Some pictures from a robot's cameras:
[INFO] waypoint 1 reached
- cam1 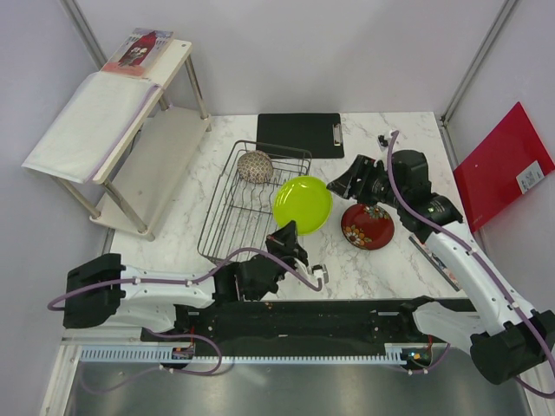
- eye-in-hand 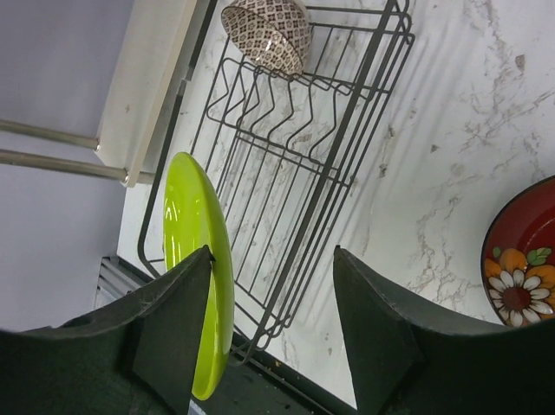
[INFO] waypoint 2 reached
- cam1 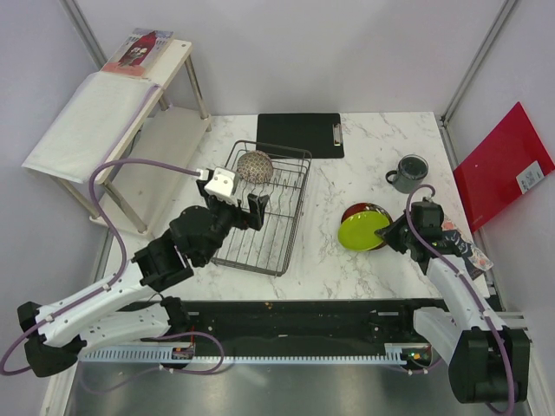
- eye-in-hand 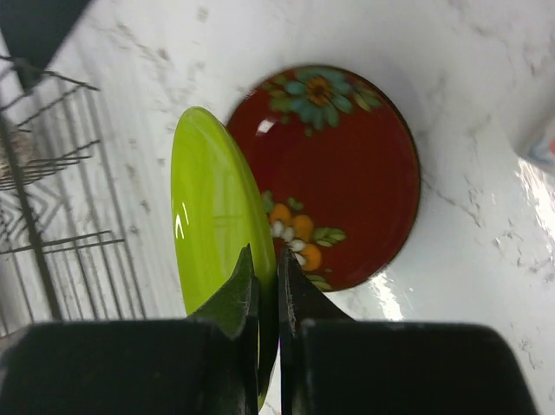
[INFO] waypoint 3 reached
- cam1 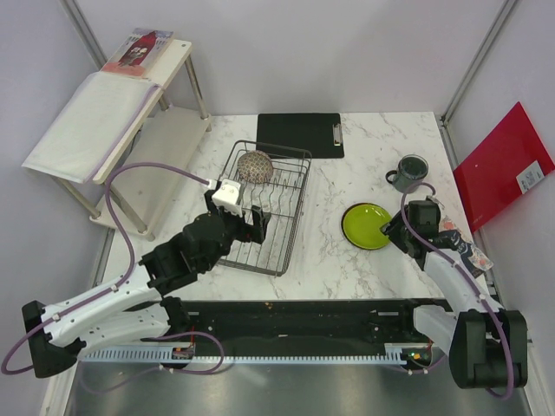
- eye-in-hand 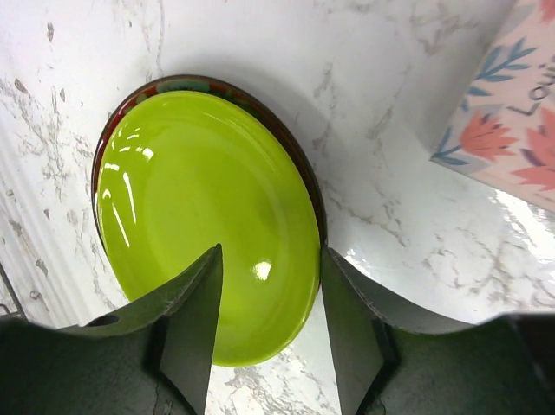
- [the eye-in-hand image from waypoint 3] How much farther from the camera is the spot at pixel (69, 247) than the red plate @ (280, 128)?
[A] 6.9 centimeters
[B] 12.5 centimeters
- [B]
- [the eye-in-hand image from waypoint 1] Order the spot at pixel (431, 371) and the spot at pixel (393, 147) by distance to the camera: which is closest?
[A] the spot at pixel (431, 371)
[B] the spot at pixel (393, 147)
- [A]
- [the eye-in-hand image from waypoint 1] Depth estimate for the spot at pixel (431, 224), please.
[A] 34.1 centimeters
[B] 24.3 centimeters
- [A]
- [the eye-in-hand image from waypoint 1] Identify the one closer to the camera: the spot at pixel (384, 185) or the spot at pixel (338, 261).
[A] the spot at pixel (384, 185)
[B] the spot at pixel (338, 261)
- [B]
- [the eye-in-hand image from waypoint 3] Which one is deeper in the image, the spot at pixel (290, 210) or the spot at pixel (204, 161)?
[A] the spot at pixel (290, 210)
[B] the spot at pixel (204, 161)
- [B]
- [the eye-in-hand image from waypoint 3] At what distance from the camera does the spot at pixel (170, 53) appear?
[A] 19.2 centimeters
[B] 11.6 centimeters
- [A]
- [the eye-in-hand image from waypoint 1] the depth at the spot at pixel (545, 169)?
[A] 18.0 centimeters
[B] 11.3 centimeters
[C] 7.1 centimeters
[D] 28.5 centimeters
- [D]
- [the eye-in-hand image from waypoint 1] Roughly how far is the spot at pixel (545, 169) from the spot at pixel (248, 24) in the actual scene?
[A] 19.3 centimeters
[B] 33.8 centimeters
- [B]
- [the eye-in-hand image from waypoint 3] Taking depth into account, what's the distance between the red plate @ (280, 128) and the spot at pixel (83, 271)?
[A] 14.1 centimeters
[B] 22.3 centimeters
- [B]
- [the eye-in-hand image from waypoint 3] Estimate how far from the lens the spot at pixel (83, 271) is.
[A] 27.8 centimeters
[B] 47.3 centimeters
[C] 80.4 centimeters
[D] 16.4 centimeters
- [A]
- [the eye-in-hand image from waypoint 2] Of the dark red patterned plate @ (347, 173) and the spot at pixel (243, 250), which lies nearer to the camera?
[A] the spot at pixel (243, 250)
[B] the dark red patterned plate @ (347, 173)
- [A]
